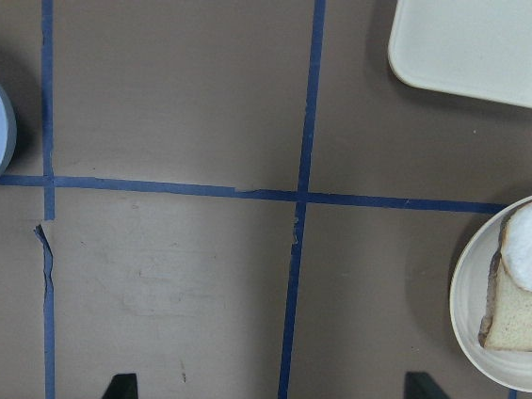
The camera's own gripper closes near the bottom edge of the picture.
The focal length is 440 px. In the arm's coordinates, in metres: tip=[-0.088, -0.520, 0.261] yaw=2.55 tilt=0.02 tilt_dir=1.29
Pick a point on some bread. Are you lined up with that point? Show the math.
Bread: at (506, 328)
Going straight down, the gripper lands at: (246, 250)
Gap right in the picture ≈ 0.249 m
Gap up in the picture ≈ -0.081 m
Picture right, in the arm's axes = (cos(yaw), sin(yaw)) = (cos(2.55), sin(2.55)) = (-0.830, 0.558)
Picture up, in the arm's axes = (-sin(yaw), cos(yaw)) = (-0.558, -0.830)
Move = gap right × picture right + gap up × picture up = 0.249 × (-0.830, 0.558) + (-0.081) × (-0.558, -0.830) = (-0.161, 0.206) m
New position = tip + move = (-0.088, -0.520) + (-0.161, 0.206) = (-0.249, -0.314) m
Length of the move = √((-0.161)² + 0.206²) = 0.261 m
Lined up (within 0.02 m)? 0.261 ≥ 0.02, so no
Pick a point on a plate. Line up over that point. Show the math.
Plate: at (507, 367)
Going straight down, the gripper lands at: (246, 250)
Gap right in the picture ≈ 0.257 m
Gap up in the picture ≈ -0.125 m
Picture right, in the arm's axes = (cos(yaw), sin(yaw)) = (cos(2.55), sin(2.55)) = (-0.830, 0.558)
Picture up, in the arm's axes = (-sin(yaw), cos(yaw)) = (-0.558, -0.830)
Move = gap right × picture right + gap up × picture up = 0.257 × (-0.830, 0.558) + (-0.125) × (-0.558, -0.830) = (-0.144, 0.247) m
New position = tip + move = (-0.088, -0.520) + (-0.144, 0.247) = (-0.232, -0.273) m
Length of the move = √((-0.144)² + 0.247²) = 0.286 m
Lined up to begin with (within 0.02 m)? 0.286 ≥ 0.02, so no
